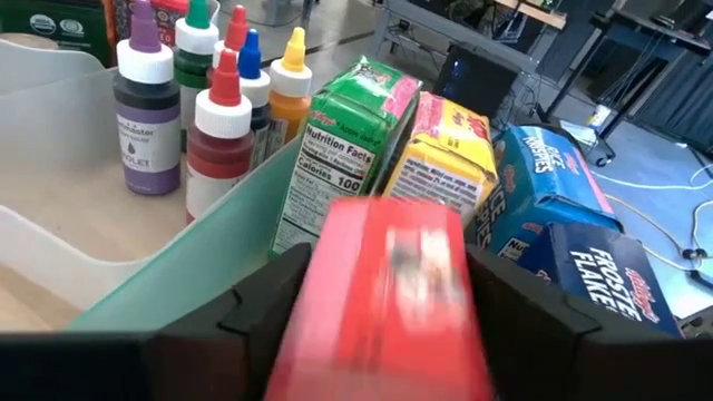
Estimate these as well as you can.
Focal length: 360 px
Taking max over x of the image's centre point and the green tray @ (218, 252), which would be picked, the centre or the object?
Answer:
the centre
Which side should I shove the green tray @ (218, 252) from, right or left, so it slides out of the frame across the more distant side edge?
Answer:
left
